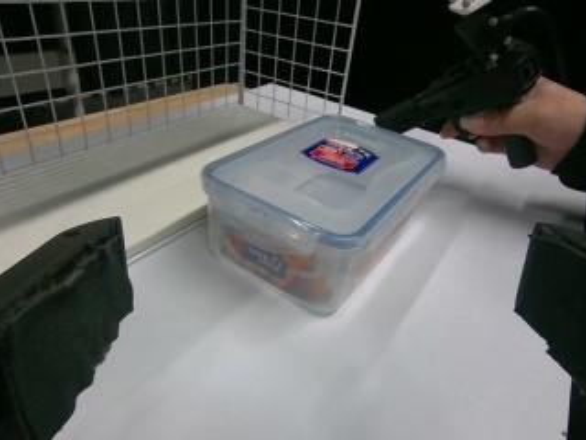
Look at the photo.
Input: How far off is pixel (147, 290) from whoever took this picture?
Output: About 26.4 centimetres from the camera.
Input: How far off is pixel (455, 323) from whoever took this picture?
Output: About 27.0 centimetres from the camera.
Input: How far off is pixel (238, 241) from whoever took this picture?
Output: About 27.3 centimetres from the camera.
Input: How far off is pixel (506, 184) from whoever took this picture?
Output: About 46.7 centimetres from the camera.
